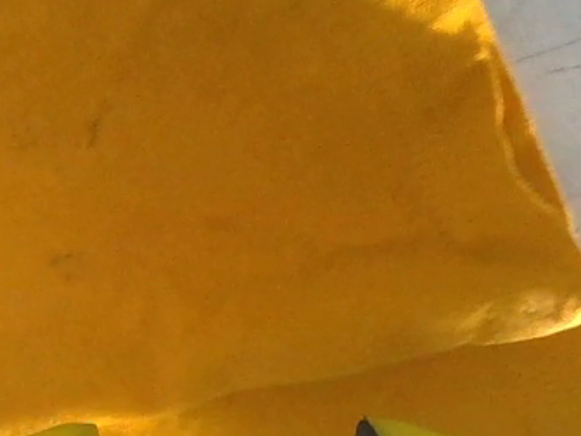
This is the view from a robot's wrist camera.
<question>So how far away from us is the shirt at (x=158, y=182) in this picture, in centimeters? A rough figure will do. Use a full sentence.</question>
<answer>From where the picture was taken, the shirt at (x=158, y=182) is about 15 centimeters away.</answer>
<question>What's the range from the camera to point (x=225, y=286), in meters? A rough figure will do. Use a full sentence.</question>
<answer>Looking through the camera, point (x=225, y=286) is about 0.16 meters away.</answer>
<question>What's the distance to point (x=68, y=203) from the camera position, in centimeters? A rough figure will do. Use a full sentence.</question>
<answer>The range from the camera to point (x=68, y=203) is 16 centimeters.</answer>
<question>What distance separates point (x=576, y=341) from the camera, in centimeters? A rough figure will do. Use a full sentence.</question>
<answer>The camera sees point (x=576, y=341) at a depth of 15 centimeters.</answer>
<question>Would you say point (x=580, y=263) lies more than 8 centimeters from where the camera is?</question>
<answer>Yes.</answer>
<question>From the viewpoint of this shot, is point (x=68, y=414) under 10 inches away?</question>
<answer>Yes.</answer>
